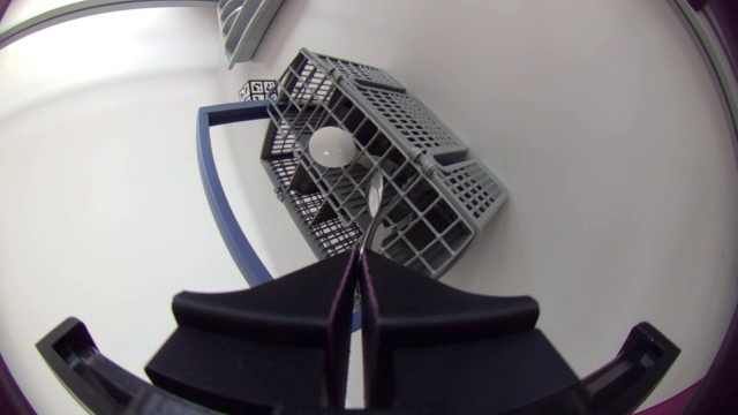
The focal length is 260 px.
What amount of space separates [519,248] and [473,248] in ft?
0.176

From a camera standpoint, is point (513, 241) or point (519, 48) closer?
point (519, 48)

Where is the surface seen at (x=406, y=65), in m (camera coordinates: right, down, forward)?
(0.056, -0.142, 0.275)

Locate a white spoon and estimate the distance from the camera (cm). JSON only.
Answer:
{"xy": [332, 146], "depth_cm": 20.2}

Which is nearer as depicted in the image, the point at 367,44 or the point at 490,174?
the point at 490,174

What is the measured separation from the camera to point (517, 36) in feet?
0.592

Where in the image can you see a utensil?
[371,213]

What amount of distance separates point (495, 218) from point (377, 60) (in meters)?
0.231

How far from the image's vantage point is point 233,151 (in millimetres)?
731

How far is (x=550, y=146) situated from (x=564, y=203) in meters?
0.054

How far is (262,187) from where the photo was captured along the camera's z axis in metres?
0.615

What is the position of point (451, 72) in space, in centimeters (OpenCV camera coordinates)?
(9.7, -12.0, 24.0)

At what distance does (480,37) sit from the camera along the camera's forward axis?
207 mm

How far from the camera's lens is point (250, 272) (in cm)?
14.8

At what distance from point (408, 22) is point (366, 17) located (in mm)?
71

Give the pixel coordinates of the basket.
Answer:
[461, 190]

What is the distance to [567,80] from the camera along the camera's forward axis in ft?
0.521

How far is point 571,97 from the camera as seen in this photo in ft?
0.529

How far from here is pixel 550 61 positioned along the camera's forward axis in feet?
0.544

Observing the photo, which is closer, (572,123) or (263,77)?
(572,123)
